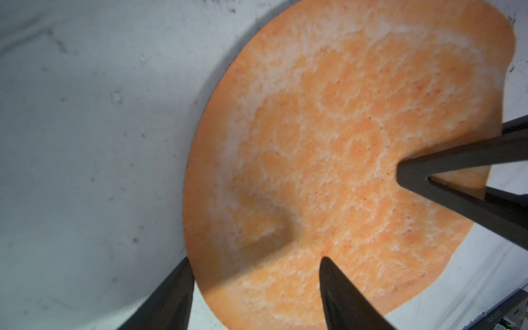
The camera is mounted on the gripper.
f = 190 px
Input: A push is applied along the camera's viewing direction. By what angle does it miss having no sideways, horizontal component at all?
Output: 25 deg
